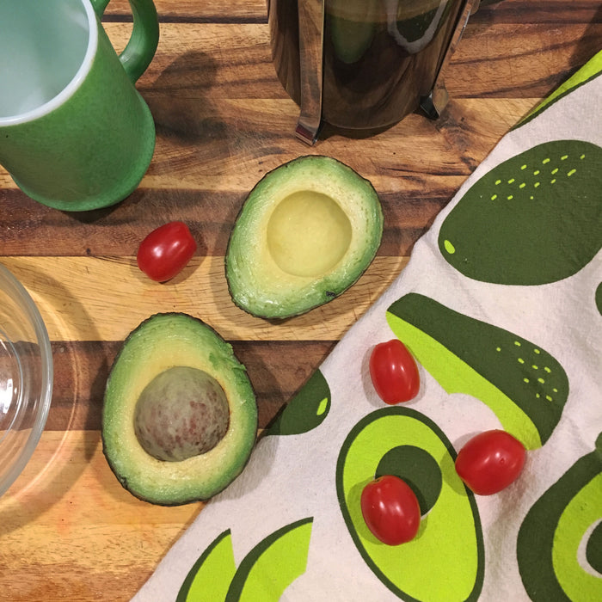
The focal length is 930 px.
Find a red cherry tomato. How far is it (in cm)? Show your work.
Pixel: (390, 510)
Edges: (377, 478), (404, 543)
Span in the image = √((404 − 377)² + (543 − 478)²) = 70 px
Actual span ≈ 3.3 cm
Depth = focal length × actual span / span in the image = 930 × 3.3 / 70 = 43.8 cm
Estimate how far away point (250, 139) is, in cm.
49.7
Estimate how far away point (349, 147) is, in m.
0.496
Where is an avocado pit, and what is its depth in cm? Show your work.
Pixel: (181, 414)
Edges: (143, 447), (218, 383)
Span in the image = √((218 − 143)² + (447 − 383)²) = 99 px
Actual span ≈ 4.5 cm
Depth = focal length × actual span / span in the image = 930 × 4.5 / 99 = 42.3 cm
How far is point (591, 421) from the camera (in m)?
0.433
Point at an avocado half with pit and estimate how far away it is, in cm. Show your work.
Pixel: (176, 411)
Edges: (176, 313), (178, 504)
Span in the image = √((178 − 176)² + (504 − 313)²) = 191 px
Actual span ≈ 8.8 cm
Depth = focal length × actual span / span in the image = 930 × 8.8 / 191 = 42.8 cm
